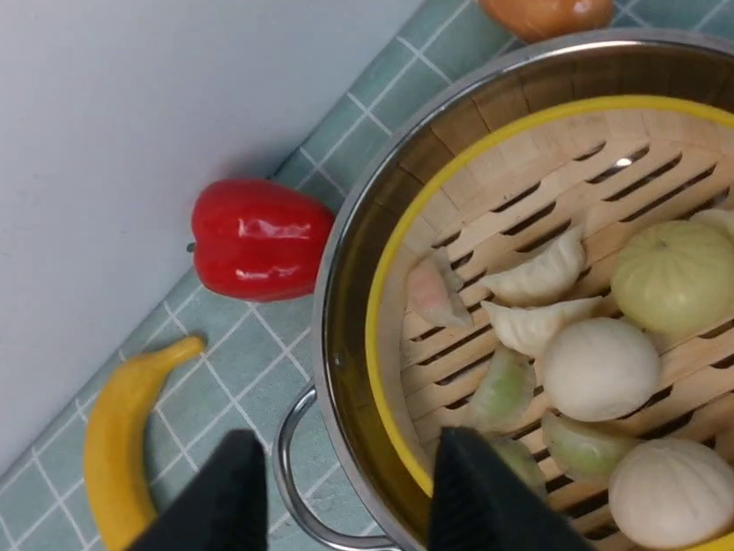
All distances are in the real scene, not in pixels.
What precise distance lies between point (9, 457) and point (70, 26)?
0.30 m

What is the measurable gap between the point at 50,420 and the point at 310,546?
0.614 feet

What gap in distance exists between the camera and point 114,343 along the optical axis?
49.0 cm

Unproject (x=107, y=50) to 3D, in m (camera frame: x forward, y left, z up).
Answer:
(0.332, 0.109, 0.094)

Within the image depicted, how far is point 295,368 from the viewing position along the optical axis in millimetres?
486

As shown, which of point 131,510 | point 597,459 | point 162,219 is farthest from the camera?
point 131,510

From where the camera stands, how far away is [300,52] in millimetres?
416

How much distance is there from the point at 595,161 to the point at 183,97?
0.659ft

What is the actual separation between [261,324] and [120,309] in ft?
0.29

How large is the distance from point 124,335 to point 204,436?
82 millimetres

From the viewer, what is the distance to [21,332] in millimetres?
419

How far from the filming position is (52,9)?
302 mm

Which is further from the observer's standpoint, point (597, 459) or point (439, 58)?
point (439, 58)

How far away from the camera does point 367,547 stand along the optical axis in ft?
1.44

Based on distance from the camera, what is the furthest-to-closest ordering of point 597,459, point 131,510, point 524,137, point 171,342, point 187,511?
1. point 171,342
2. point 131,510
3. point 524,137
4. point 597,459
5. point 187,511

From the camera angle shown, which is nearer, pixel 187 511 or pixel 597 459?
pixel 187 511

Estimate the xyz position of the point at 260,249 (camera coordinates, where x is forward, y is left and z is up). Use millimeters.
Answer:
(435, 59, 14)

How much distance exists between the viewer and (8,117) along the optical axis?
32.2cm

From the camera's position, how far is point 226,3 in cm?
35.8

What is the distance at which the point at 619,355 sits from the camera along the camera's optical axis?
0.34 m

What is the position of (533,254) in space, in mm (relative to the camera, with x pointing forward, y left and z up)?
(403, -83, 11)

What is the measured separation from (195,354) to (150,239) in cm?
10.2

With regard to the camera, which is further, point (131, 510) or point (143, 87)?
point (131, 510)
